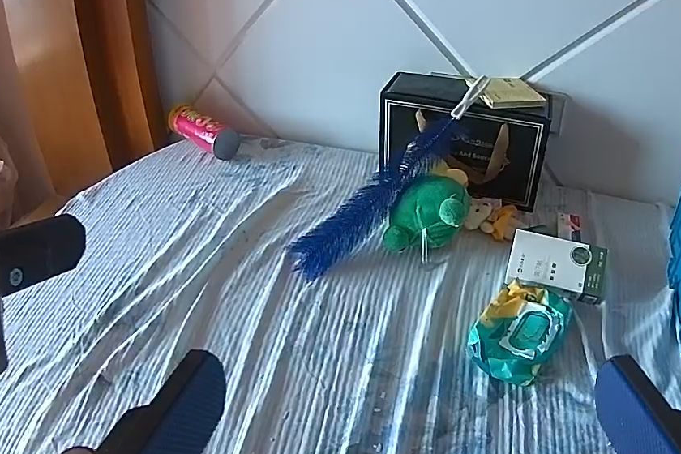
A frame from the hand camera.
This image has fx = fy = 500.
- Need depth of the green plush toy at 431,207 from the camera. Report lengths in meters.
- 0.718 metres
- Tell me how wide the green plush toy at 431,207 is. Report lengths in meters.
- 0.134 metres
